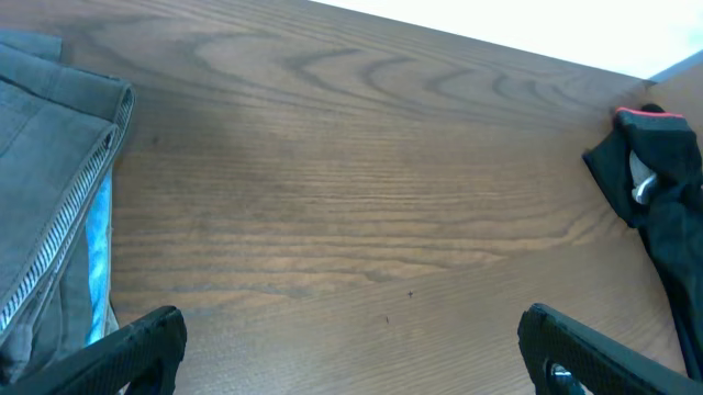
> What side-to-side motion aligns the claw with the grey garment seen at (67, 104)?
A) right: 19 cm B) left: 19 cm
B) left: 19 cm
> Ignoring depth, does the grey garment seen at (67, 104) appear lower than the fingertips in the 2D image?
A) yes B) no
B) no
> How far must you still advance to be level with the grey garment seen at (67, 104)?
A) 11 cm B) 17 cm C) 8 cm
B) 17 cm
